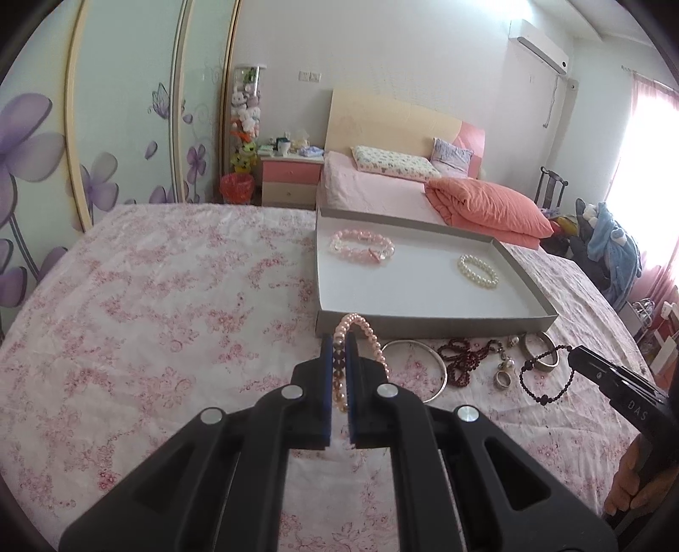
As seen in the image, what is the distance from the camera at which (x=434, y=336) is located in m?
0.25

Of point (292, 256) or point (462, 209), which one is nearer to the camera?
point (292, 256)

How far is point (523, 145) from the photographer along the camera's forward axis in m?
2.06

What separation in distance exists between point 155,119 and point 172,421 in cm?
135.5

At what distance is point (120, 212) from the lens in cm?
35.5

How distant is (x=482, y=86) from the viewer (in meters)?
1.69

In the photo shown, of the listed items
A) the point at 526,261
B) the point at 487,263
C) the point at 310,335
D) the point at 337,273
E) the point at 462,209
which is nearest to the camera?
the point at 310,335

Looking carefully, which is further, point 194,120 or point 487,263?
point 194,120

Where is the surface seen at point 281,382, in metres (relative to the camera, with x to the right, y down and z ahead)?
(-0.045, 0.084, 0.191)

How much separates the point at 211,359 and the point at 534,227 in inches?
62.02

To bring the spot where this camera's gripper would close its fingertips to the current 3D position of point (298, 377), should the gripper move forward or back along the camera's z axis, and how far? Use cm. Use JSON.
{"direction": "back", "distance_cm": 4.6}

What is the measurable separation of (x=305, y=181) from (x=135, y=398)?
6.235 ft

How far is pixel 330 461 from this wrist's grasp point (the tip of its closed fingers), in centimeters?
9.4

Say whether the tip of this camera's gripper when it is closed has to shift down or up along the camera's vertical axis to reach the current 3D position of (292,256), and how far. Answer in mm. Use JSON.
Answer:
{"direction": "up", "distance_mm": 60}

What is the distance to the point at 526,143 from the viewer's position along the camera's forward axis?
6.721 feet

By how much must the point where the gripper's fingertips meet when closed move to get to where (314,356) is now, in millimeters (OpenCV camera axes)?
(-21, 34, 86)

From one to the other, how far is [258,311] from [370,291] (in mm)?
125

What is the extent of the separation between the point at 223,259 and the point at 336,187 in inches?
48.28

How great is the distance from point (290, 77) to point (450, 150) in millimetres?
1475

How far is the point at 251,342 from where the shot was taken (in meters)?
0.22

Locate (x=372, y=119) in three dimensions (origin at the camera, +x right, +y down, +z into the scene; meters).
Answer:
(0.280, -1.287, 1.852)

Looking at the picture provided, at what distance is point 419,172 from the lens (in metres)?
1.72

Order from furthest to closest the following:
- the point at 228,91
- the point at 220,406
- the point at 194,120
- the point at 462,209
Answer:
the point at 228,91 > the point at 194,120 > the point at 462,209 > the point at 220,406

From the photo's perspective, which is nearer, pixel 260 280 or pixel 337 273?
pixel 260 280

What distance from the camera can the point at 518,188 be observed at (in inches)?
94.36

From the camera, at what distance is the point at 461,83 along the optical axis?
1691 mm

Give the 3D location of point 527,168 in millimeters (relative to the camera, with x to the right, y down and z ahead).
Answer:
(2193, -1258, 2240)
